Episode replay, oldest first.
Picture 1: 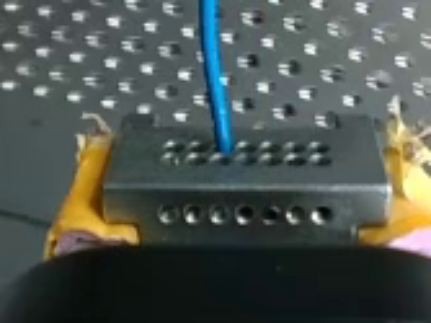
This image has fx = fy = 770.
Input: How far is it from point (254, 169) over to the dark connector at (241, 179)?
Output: 0.3 centimeters
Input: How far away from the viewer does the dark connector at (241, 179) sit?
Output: 11.3 centimeters
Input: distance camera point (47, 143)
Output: 40.0 centimeters
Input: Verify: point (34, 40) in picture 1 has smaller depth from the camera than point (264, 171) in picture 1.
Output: no
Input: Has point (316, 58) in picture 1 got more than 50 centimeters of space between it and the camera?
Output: no
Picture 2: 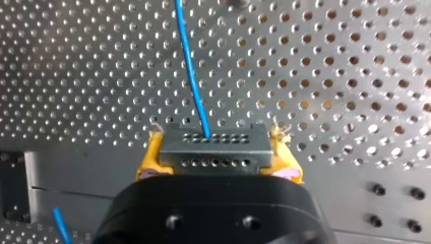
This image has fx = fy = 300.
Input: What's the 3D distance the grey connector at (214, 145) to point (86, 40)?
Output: 29.6 centimeters
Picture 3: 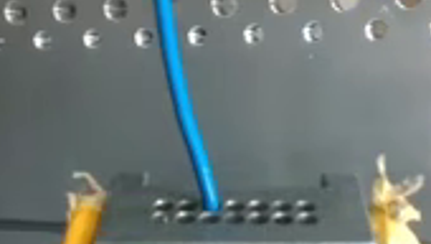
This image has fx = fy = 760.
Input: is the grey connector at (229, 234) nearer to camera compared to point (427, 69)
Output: yes
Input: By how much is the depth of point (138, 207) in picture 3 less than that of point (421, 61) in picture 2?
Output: 12.9 centimeters
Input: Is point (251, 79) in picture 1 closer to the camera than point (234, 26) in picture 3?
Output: no
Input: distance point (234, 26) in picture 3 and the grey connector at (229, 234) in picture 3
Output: 15.2 centimeters
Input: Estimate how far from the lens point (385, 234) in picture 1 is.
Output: 11.3 centimeters
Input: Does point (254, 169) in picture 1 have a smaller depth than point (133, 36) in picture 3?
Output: yes
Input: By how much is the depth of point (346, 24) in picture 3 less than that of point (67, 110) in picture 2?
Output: 12.8 centimeters
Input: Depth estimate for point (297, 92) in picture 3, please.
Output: 25.3 centimeters
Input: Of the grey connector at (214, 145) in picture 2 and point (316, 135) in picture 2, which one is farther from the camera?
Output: point (316, 135) in picture 2
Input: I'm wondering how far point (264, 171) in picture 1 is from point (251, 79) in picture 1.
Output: 23.6 centimeters
